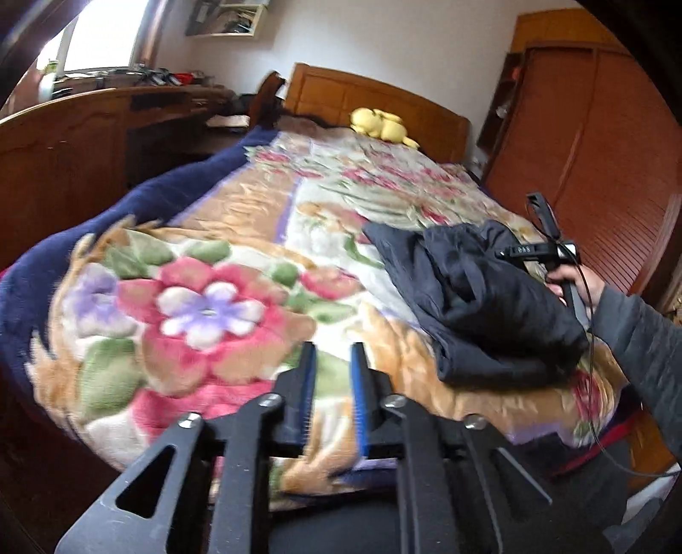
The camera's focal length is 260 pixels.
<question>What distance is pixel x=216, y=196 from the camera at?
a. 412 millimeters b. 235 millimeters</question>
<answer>a</answer>
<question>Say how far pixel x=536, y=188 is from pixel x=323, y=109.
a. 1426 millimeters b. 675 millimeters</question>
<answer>a</answer>
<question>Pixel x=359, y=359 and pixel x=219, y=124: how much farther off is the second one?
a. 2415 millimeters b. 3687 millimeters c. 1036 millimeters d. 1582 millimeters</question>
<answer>c</answer>
